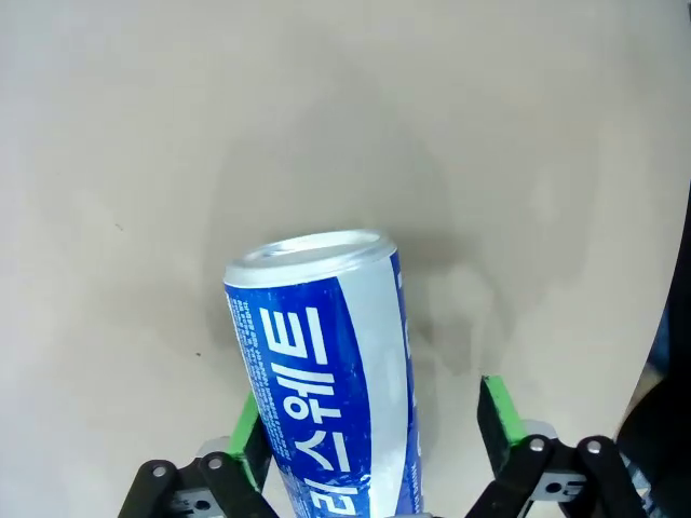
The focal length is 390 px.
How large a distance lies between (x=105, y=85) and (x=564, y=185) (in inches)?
6.51

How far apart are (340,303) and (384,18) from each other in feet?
0.288

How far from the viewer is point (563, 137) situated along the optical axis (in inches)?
4.25

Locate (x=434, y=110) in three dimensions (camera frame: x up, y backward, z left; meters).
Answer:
(0.049, -0.110, -0.030)

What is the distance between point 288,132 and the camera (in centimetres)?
11.6

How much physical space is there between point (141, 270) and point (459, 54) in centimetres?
13.0

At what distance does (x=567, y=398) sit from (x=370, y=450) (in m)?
0.102

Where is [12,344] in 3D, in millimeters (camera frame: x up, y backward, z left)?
(-37, -150, 166)

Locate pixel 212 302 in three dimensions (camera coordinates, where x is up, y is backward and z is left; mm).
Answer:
(-11, -134, 43)

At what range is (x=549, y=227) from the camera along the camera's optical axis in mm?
121

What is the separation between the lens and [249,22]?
0.351 feet

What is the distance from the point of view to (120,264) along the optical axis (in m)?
0.131

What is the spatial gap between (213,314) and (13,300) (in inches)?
4.34

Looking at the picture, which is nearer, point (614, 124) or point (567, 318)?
point (614, 124)

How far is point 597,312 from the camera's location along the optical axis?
13.3 centimetres

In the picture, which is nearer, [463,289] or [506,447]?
[506,447]

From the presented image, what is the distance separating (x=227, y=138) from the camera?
0.385 feet

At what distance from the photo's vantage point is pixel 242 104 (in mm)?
114

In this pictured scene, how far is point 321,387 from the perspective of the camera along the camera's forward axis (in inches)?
3.72

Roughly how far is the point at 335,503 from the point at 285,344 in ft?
0.179
